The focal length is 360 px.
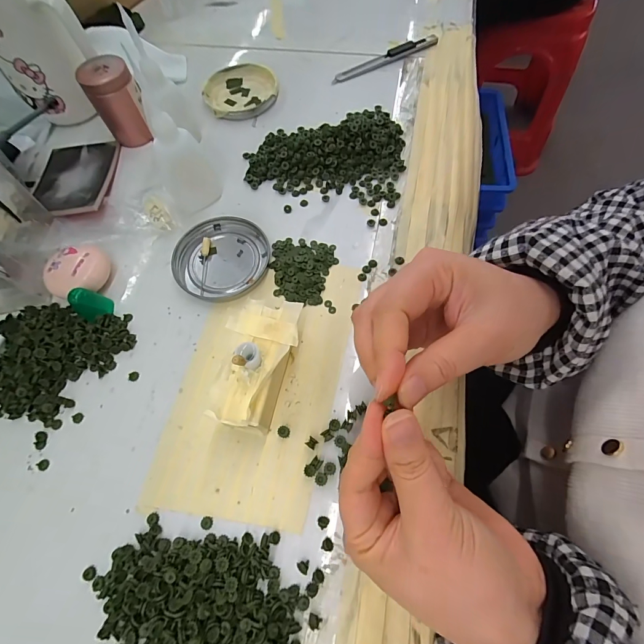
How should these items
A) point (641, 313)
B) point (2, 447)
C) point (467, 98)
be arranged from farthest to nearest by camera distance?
point (467, 98) → point (2, 447) → point (641, 313)

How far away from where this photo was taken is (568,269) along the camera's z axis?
0.19 meters

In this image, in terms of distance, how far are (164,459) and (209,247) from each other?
16.9cm

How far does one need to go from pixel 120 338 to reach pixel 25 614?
172mm

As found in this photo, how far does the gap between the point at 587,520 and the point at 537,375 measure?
0.09 m

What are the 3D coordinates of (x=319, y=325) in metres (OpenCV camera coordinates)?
(-0.002, 0.003, 0.274)

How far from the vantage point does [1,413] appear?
25.6 centimetres

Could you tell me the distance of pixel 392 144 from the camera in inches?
13.30

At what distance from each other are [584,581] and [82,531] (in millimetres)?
276

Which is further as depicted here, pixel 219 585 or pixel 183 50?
pixel 183 50

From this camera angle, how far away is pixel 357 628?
19.8 cm

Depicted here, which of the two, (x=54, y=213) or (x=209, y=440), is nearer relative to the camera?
(x=209, y=440)

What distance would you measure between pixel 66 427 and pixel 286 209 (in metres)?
0.24

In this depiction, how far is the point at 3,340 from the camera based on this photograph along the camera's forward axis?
27.0cm

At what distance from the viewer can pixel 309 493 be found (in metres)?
0.23

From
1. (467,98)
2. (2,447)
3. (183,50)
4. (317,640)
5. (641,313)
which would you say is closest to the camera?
(317,640)

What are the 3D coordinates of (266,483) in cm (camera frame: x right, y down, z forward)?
(-3.6, 10.4, 23.1)

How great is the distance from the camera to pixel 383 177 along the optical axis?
0.33 metres

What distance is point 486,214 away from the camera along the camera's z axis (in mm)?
908

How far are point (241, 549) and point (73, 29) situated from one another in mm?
443

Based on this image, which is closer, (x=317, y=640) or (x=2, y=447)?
(x=317, y=640)

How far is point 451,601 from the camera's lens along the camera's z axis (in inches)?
5.87

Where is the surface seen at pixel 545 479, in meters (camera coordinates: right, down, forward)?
(0.175, 0.123, 0.279)
